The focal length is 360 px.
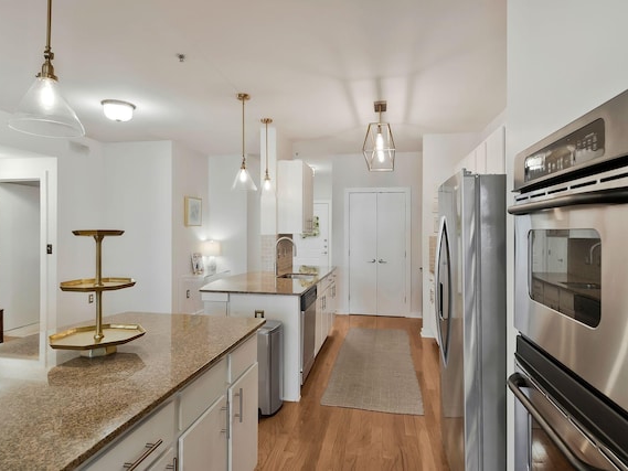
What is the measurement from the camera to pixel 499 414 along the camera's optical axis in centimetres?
159

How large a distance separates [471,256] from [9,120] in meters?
1.97

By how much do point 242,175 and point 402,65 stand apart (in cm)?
171

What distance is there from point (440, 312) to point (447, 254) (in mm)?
373

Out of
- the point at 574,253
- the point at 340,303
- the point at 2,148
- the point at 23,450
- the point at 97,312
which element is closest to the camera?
the point at 23,450

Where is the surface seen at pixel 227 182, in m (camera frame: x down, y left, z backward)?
(-0.87, 1.42, -5.95)

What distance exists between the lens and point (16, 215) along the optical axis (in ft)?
16.4

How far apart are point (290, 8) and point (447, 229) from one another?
1.50 m

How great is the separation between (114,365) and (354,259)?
481 cm

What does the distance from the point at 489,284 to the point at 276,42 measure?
76.6 inches

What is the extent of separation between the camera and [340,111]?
3685 mm

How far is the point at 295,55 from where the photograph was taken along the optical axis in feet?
8.28

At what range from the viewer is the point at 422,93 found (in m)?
3.24

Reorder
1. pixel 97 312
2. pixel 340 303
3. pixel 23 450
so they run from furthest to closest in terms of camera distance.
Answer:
pixel 340 303 > pixel 97 312 > pixel 23 450

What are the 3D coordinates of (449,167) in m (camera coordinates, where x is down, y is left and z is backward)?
(-0.86, -1.72, -4.59)

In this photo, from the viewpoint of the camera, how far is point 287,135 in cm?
452

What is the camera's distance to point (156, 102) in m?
3.45

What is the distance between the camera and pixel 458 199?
5.60ft

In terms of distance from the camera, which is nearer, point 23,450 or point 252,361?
point 23,450

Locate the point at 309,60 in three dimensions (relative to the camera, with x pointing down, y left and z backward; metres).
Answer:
(-1.26, 0.03, -2.59)

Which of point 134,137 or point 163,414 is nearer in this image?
point 163,414

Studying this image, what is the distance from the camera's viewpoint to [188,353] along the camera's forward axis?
138 cm

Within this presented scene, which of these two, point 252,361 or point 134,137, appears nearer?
point 252,361
